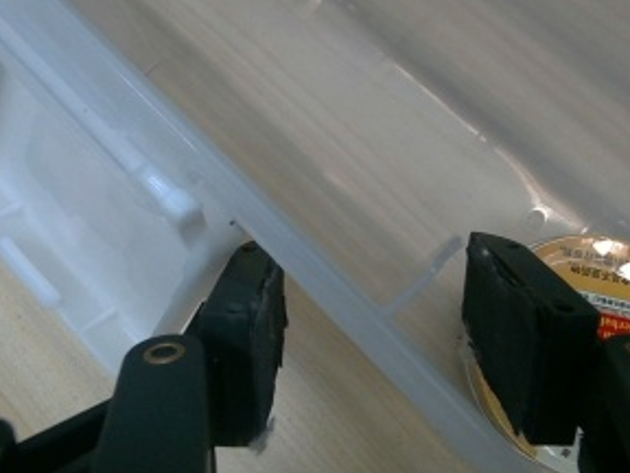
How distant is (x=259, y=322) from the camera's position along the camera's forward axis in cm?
7.5

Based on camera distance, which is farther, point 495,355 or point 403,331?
point 403,331

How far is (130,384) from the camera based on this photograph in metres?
0.06

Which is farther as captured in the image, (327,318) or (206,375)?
(327,318)

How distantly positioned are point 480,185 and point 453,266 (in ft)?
0.10

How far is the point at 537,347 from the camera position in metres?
0.07

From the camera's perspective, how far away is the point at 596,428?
2.58 inches

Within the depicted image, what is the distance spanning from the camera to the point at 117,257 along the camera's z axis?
0.17 meters

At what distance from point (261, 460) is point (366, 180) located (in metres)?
0.10

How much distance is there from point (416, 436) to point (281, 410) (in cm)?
4.6

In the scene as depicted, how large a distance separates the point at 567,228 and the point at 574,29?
80 millimetres

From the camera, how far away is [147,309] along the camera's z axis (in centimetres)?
16.5

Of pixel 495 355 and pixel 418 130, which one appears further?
pixel 418 130

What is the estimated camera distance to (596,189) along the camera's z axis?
16.8 centimetres

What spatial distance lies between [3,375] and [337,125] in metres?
0.15

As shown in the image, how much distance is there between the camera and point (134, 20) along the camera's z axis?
0.617 ft

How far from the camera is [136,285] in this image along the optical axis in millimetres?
165

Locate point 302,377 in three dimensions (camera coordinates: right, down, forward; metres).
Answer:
(-0.004, 0.048, 0.160)

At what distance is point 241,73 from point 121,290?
0.09 meters

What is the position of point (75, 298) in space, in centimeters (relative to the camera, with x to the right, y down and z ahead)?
(-8.4, 2.2, 16.9)

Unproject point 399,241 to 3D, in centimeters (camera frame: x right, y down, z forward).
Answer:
(3.0, 0.2, 16.8)
